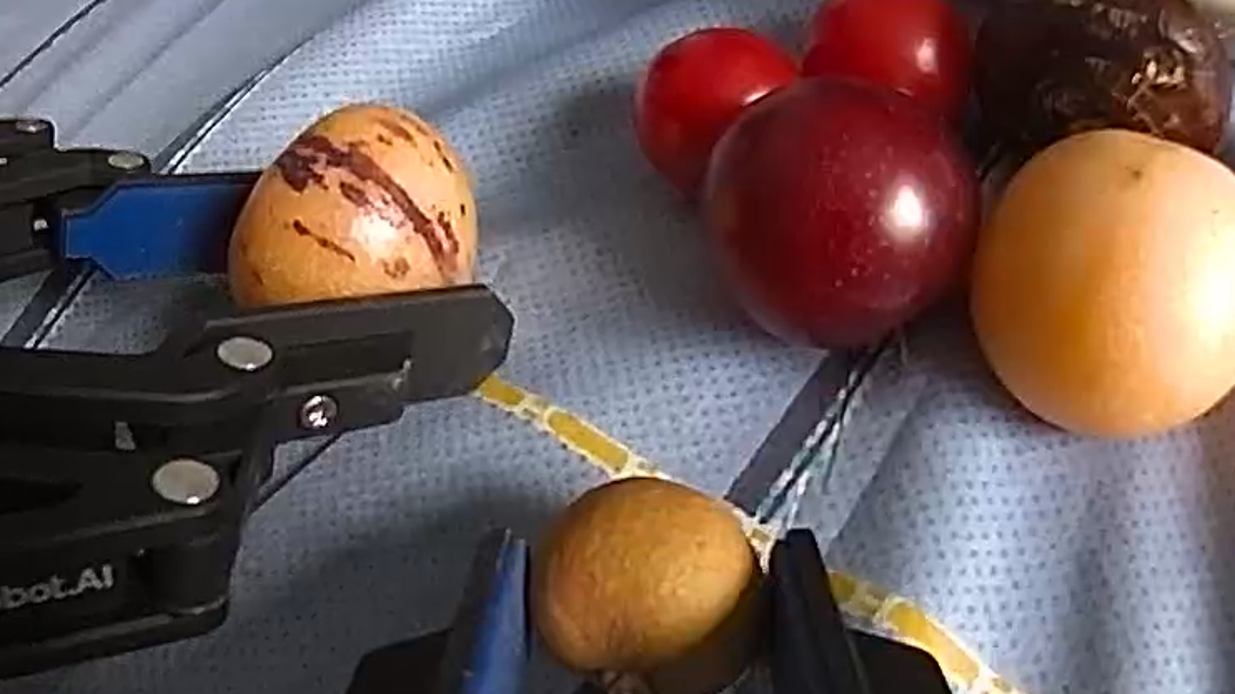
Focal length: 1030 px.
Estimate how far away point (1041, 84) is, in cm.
14.7
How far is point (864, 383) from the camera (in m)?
0.150
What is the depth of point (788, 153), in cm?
14.0
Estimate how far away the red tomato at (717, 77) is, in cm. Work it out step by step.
Real size ≈ 2.8 cm
Edges: (648, 158), (755, 33)
Size in pixels = √((755 - 648)² + (158 - 33)²) = 165 px
Depth = focal length × real size / size in pixels = 1030 × 2.8 / 165 = 17.5 cm
